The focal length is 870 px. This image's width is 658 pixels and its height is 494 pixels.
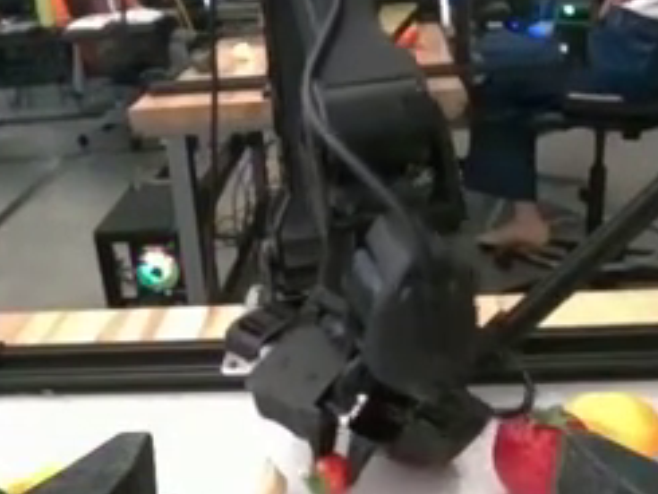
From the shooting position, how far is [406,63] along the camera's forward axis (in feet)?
1.623

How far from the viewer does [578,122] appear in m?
2.644

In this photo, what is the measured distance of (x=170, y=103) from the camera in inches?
82.24

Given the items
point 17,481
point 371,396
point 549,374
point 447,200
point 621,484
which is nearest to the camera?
point 621,484

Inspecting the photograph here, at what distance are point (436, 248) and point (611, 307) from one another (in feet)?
1.601

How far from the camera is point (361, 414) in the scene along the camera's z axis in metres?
0.560

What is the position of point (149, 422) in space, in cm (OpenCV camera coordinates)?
(-15.6, 15.3, 73.7)

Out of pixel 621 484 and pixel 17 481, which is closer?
pixel 621 484

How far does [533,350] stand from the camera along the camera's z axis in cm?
79.4

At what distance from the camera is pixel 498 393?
749 millimetres

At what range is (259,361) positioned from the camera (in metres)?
0.581

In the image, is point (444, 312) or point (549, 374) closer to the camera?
point (444, 312)

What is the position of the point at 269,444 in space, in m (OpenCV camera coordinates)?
(-0.049, 0.161, 0.698)

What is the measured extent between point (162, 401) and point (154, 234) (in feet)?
5.455

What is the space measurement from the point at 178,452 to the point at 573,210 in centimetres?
270.9

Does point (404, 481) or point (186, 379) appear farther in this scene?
point (186, 379)

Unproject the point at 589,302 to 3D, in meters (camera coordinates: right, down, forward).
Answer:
(0.262, 0.057, 0.896)

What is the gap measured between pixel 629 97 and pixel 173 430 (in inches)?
83.69

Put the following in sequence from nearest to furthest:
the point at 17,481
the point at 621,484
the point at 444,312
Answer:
the point at 621,484
the point at 444,312
the point at 17,481

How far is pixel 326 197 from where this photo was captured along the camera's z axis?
0.498 m

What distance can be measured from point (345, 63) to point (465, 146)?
96.36 inches

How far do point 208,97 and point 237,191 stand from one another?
3.093 ft

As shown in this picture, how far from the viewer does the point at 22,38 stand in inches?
174.99
